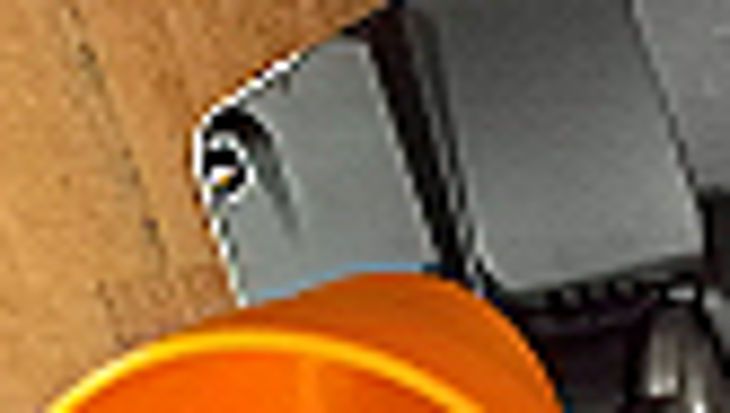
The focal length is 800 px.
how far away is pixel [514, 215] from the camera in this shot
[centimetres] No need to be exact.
56
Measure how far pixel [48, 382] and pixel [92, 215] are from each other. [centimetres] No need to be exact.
44
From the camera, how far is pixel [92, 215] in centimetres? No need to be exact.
132
